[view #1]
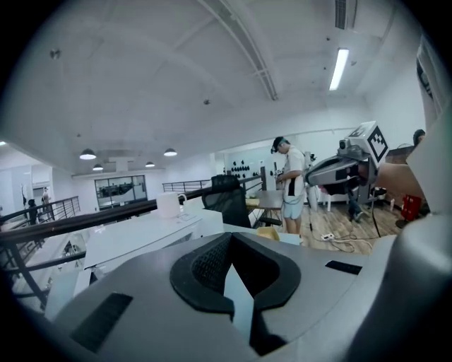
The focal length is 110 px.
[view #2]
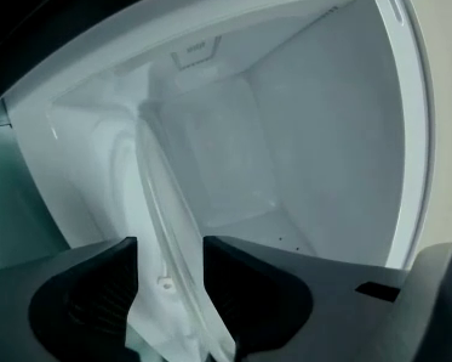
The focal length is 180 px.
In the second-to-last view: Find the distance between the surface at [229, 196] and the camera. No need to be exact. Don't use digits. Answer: Four feet
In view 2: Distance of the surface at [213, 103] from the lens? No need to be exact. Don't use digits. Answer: One foot
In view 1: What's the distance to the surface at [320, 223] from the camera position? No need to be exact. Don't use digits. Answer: Six feet
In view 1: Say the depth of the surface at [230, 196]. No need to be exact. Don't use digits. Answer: Four feet
